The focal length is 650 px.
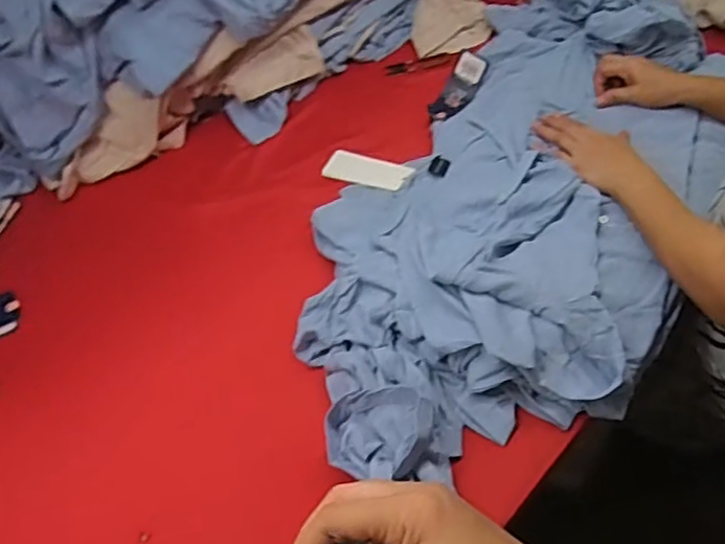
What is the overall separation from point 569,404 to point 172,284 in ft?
1.659

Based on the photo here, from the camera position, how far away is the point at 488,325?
646 millimetres

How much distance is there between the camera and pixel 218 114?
974 millimetres

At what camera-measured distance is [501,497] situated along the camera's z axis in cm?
62.0

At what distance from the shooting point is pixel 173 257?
869 millimetres

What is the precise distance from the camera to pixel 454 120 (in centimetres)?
88.6

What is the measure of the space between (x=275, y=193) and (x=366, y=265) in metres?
0.226

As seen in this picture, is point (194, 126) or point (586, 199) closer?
point (586, 199)

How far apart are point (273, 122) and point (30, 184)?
1.060 ft

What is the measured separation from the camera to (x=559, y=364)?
0.648 m

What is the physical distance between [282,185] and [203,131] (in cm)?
14.9

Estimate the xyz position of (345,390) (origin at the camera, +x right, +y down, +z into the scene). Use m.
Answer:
(-0.014, 0.122, 0.660)

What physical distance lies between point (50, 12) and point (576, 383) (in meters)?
0.703

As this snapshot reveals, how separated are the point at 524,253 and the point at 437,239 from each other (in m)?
0.102

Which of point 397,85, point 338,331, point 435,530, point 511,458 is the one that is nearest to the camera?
point 435,530

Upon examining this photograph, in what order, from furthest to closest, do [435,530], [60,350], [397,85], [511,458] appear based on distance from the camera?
[397,85] > [60,350] > [511,458] > [435,530]

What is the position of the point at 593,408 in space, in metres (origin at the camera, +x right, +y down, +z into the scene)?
(0.245, 0.145, 0.648)

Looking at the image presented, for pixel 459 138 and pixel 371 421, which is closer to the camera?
pixel 371 421

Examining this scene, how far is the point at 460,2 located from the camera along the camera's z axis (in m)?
1.006

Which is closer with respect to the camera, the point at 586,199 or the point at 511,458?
the point at 511,458

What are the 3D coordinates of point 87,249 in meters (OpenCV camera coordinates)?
(-0.339, -0.025, 0.880)

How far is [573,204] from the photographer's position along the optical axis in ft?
2.472

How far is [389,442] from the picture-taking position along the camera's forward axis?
62.1cm
